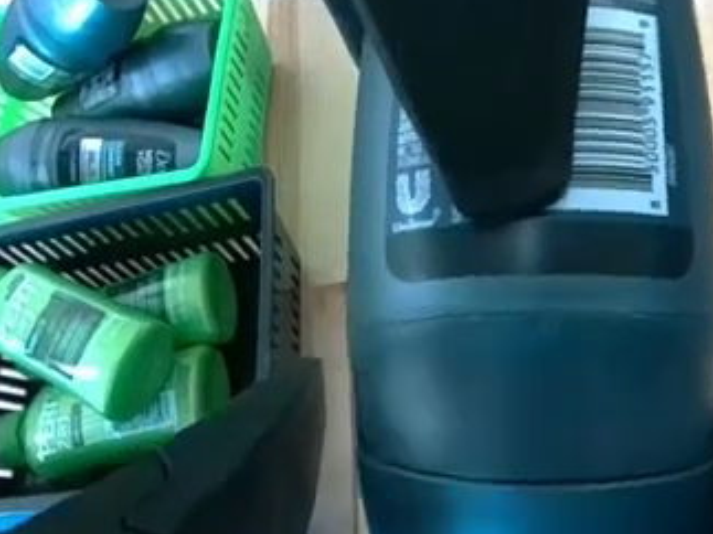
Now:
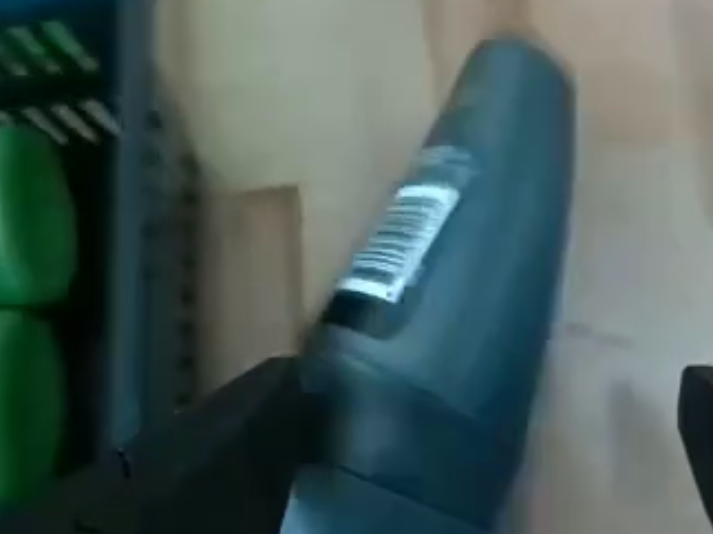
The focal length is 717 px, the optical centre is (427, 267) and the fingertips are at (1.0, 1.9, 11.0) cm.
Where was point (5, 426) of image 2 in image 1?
[202, 403]
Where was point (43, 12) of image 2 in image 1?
[227, 194]
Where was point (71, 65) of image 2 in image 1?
[239, 219]
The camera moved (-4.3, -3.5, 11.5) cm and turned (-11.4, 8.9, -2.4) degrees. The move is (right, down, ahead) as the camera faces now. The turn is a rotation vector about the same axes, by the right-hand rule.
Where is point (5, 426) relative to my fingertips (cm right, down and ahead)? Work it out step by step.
In image 1: (202, 403)
Lens distortion: small
With the camera's turn undone = (202, 403) rotated by (11.4, -8.9, 2.4) degrees = (74, 250)
Parallax in y = 250 - 426 = -176 px
Pixels from centre = 250 - 267 = -17 px
Depth = (focal length × move down - pixels from centre × move ahead) / parallax = (717 × (-3.5) - (-17) × 11.5) / (-176) = (-2509.5 - (-195.5)) / (-176) = -2314 / (-176) = 13.1 cm
Right of the camera = (x - centre x) × depth / focal length = (5 - 427) × 13.1 / 717 = -7.7 cm
Down from the camera = (y - centre y) × depth / focal length = (426 - 267) × 13.1 / 717 = 2.9 cm
From the fingertips = (right, down, depth) - fingertips = (-7.7, 2.9, 13.1) - (1.0, 1.9, 11.0) = (-8.7, 1.0, 2.1) cm
Would closing now pinch that exact spot? no
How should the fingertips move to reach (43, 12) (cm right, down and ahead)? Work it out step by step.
In image 1: (227, 194)
Lens distortion: too large to triangulate
Depth ≈ 12.1 cm
Right of the camera ≈ -6.6 cm
Down from the camera ≈ -4.4 cm
From the fingertips = (right, down, depth) - fingertips = (-6.6, -4.4, 12.1) - (1.0, 1.9, 11.0) = (-7.6, -6.3, 1.1) cm
Would closing now pinch that exact spot? no
